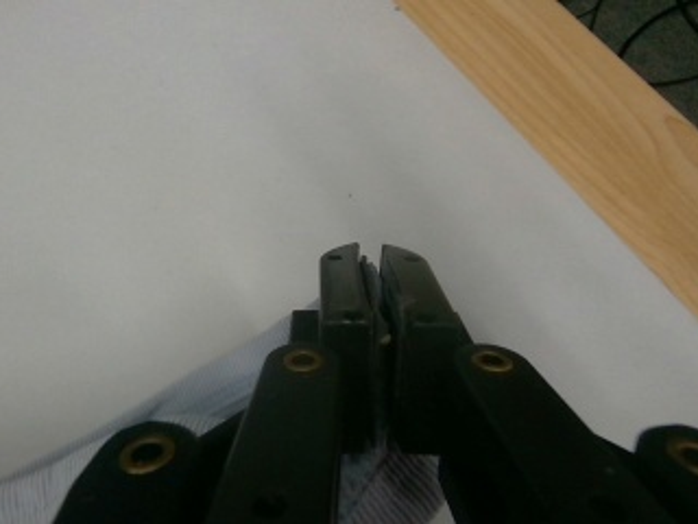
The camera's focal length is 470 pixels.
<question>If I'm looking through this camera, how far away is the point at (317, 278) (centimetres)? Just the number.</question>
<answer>18</answer>
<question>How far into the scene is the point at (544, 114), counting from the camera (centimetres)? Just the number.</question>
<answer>24</answer>
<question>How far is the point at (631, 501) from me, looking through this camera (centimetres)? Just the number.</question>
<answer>5</answer>
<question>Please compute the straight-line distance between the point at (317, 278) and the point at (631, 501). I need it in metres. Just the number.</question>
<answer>0.14</answer>
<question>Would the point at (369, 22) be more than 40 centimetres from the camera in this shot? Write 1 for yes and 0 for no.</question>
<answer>0</answer>
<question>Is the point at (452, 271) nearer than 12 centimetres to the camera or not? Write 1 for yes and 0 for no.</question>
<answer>0</answer>
